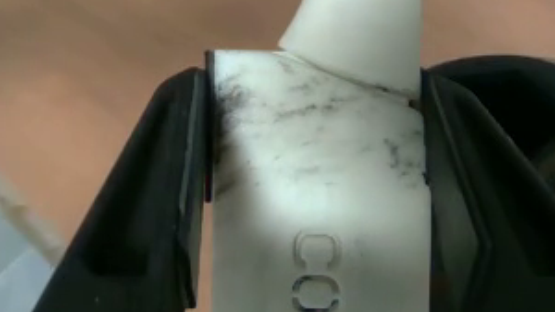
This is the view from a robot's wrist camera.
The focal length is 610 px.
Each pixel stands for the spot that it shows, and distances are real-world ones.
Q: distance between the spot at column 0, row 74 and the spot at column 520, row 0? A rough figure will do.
22 inches
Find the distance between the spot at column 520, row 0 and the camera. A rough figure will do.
24 inches
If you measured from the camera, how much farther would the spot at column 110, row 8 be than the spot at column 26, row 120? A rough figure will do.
4 inches
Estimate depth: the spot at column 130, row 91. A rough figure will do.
24 inches
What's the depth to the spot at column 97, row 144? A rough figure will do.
22 inches
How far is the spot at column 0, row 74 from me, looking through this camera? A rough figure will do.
25 inches
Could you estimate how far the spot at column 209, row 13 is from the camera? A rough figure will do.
26 inches
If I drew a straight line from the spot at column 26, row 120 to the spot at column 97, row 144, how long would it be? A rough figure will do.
3 inches
